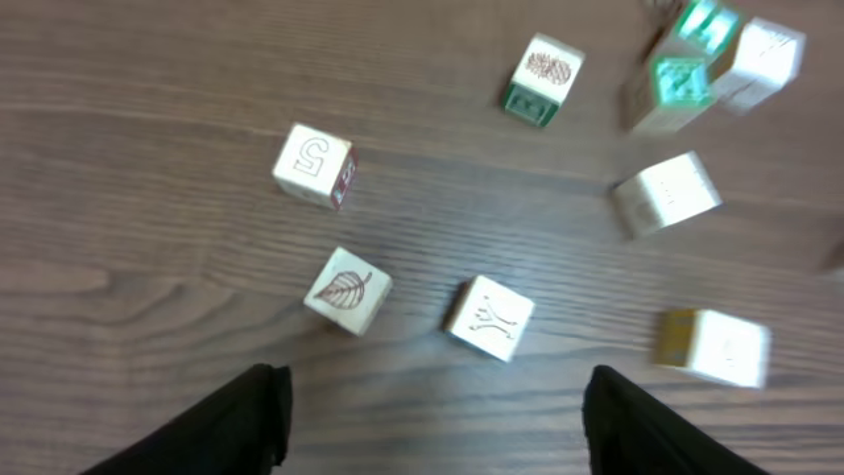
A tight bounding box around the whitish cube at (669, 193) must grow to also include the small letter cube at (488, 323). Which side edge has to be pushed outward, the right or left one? left
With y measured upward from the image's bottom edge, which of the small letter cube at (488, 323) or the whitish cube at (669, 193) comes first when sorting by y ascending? the small letter cube
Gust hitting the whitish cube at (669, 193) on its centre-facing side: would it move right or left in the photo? right
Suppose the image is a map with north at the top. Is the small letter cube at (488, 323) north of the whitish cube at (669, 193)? no
